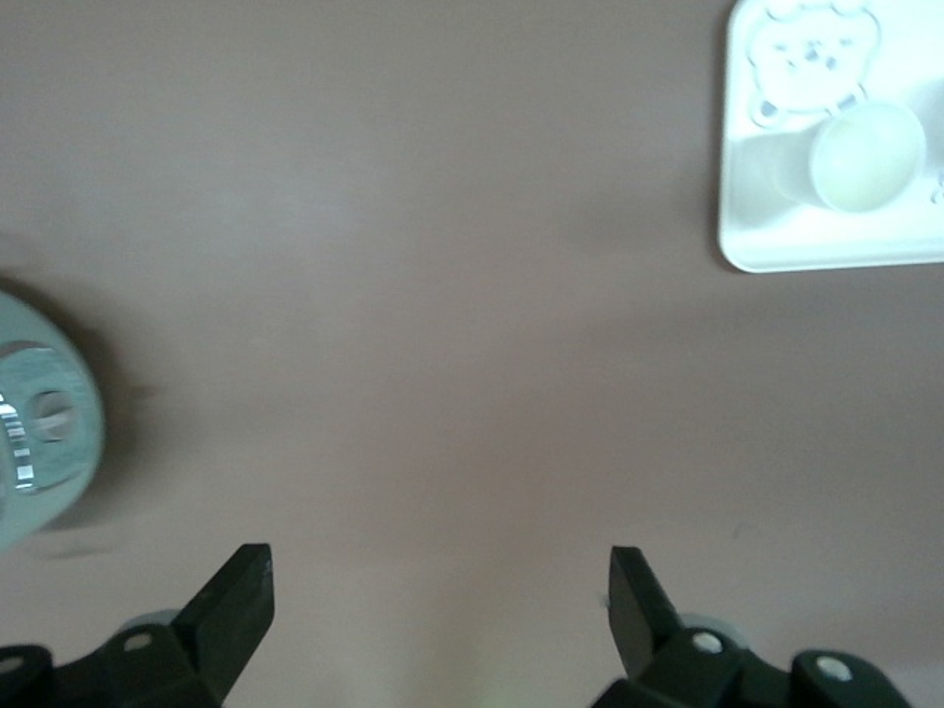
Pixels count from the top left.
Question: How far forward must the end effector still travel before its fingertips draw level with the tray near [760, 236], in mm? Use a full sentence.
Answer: The remaining forward travel before the fingers are even with the tray near [760, 236] is 337mm.

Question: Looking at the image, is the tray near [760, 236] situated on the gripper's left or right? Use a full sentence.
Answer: To bring the tool in line with the tray near [760, 236], nudge it right.

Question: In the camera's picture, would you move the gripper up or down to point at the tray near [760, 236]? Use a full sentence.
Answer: Judging by the wrist camera, the tool tip reaches alignment with the tray near [760, 236] by moving up.

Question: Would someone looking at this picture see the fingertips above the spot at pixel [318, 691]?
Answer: Yes.

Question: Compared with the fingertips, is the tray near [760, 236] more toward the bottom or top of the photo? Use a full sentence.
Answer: The tray near [760, 236] is closer to the top edge than the fingertips.

